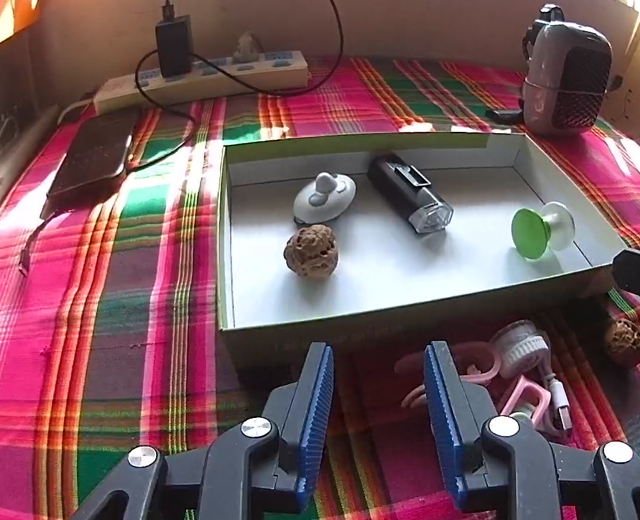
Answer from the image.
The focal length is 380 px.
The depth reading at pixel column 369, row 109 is 37 cm.
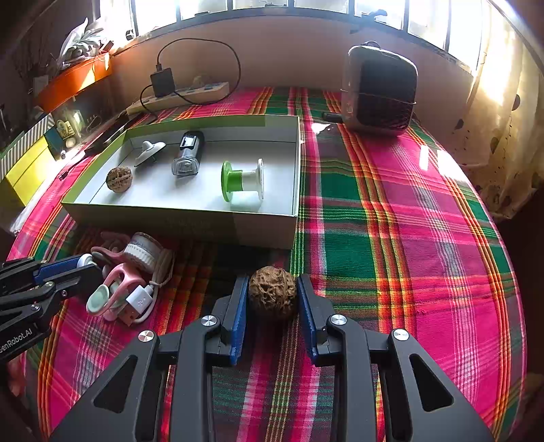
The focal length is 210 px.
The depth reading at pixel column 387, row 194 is 18 cm.
